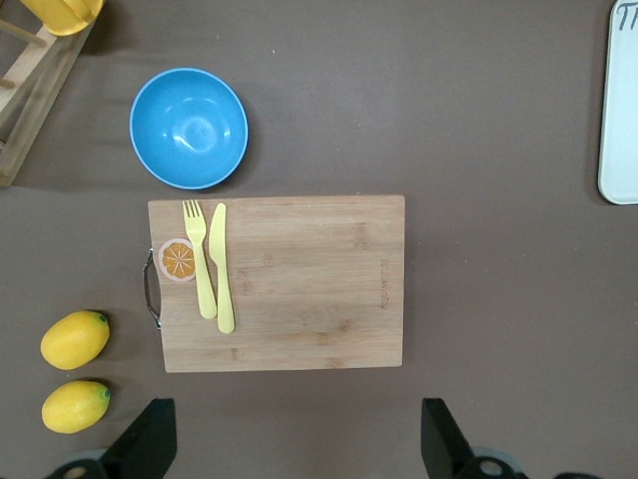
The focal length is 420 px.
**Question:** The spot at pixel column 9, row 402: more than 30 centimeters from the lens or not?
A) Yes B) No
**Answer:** A

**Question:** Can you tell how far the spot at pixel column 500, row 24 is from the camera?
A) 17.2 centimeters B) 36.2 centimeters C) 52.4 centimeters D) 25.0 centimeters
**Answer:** C

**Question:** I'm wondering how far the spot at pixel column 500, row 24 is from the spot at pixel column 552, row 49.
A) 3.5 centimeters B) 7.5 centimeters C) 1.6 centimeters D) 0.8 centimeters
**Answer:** B

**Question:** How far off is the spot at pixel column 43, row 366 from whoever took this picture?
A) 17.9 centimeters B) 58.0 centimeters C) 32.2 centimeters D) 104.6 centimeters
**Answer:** B

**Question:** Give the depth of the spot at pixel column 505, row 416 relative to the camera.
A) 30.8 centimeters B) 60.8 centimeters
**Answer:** B

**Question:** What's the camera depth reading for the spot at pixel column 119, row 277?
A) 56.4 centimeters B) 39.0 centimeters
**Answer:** A

